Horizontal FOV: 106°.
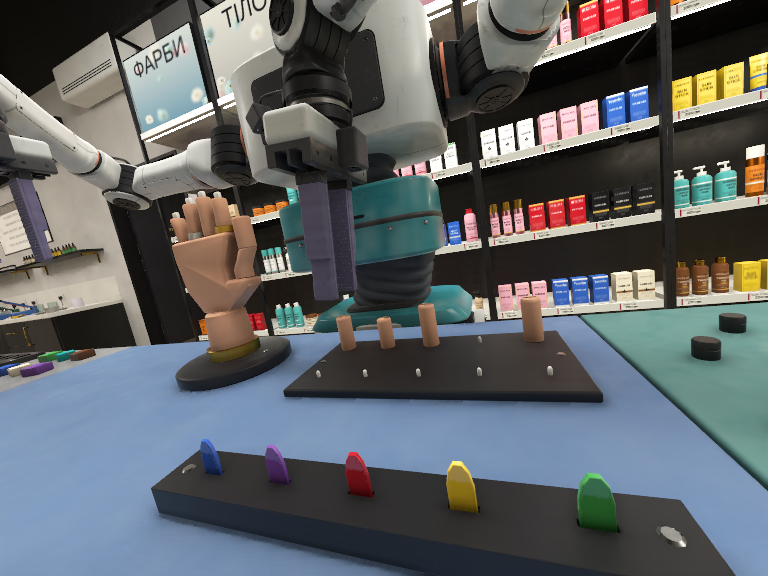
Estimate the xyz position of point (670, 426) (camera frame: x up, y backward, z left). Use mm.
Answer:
(-75, -156, -156)

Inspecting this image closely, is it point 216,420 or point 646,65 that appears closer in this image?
point 216,420

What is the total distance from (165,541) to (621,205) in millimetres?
1765

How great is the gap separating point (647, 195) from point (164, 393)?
5.929 feet

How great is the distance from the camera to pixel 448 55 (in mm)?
411

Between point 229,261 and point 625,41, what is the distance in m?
1.884

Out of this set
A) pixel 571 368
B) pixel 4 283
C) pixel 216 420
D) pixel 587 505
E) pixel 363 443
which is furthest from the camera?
pixel 4 283

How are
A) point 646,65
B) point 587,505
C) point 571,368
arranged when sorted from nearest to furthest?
point 587,505, point 571,368, point 646,65

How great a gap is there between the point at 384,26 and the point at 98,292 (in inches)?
173.12

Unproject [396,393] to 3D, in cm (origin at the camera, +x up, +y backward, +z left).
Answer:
(-8.4, -22.9, -1.0)

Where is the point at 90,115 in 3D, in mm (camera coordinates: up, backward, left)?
(1669, -2782, 2839)

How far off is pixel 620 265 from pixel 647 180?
467 mm

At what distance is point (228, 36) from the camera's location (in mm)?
1756

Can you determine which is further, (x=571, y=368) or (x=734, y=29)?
(x=734, y=29)

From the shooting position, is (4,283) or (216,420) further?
(4,283)

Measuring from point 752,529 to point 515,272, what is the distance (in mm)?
1891

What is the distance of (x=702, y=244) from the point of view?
1532 mm

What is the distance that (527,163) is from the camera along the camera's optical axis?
159.9 cm

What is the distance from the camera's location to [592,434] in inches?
6.31

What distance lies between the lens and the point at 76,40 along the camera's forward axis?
2.649 meters

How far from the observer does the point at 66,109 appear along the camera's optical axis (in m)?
2.867

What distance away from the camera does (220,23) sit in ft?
5.759

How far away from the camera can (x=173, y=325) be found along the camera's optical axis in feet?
10.932
